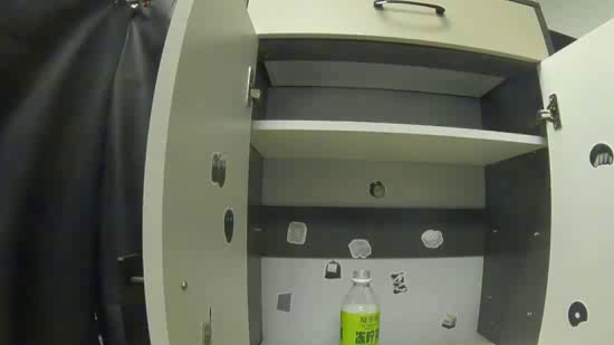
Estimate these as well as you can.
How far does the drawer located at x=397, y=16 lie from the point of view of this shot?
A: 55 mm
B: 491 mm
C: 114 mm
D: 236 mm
B
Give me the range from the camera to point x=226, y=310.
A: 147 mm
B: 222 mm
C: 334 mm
C
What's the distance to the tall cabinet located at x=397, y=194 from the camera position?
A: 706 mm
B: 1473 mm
A
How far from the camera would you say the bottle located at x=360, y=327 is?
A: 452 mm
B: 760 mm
A
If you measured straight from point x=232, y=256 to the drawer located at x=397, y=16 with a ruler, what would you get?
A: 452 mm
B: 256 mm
A
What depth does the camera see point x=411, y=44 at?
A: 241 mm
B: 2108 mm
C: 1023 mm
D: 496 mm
D
